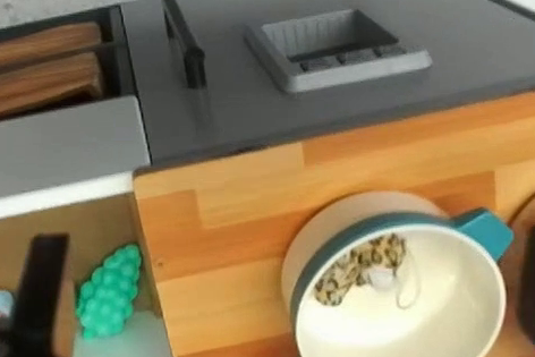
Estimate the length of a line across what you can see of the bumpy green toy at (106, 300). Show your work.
Real span: about 6.4 cm
Edge pixels: (102, 336), (112, 253)
Span in the image = sqrt((112 - 102)^2 + (336 - 253)^2) = 84 px
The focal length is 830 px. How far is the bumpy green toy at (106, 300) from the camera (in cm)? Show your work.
Depth = focal length * real span / span in the image = 830 * 6.4 / 84 = 63.2 cm
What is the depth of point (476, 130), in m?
0.472
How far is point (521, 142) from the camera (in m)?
0.474
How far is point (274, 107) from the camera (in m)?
0.546
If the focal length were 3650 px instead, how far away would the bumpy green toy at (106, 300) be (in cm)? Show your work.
Depth = focal length * real span / span in the image = 3650 * 6.4 / 84 = 278.1 cm
